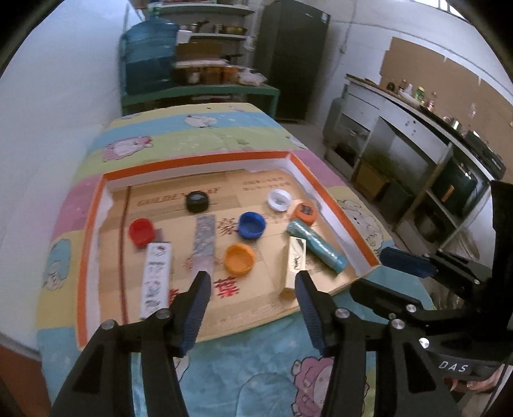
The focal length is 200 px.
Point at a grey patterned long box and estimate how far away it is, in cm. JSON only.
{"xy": [202, 244], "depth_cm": 17.7}
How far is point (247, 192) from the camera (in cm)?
26.4
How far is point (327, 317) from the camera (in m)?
0.07
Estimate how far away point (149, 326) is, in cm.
6.5
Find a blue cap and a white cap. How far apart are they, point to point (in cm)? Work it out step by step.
Blue cap: at (252, 225), depth: about 21.9 cm
White cap: at (279, 199), depth: about 25.3 cm
Difference in the image plane: about 4.8 cm
Depth difference = 25.3 - 21.9 = 3.4 cm
Straight-line distance = sqrt(difference in the image plane^2 + depth difference^2) = sqrt(4.8^2 + 3.4^2) = 5.9 cm
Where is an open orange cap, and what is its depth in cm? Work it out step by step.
Location: (239, 258)
Edge pixels: (229, 274), (248, 245)
Span in the image = sqrt((248 - 229)^2 + (274 - 245)^2) = 35 px
True span: about 3.4 cm
Distance from the camera = focal length * true span / span in the image = 200 * 3.4 / 35 = 19.4 cm
